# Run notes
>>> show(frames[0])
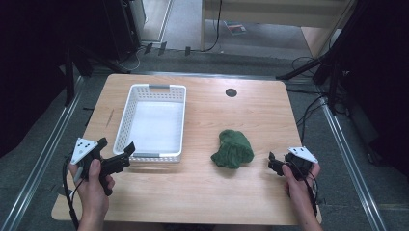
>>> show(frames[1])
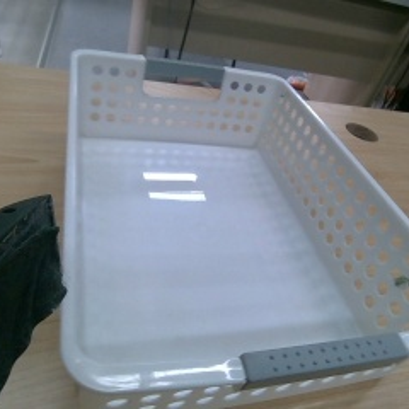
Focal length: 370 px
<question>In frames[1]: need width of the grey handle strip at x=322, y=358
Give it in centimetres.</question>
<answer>Approximately 1.4 centimeters.</answer>
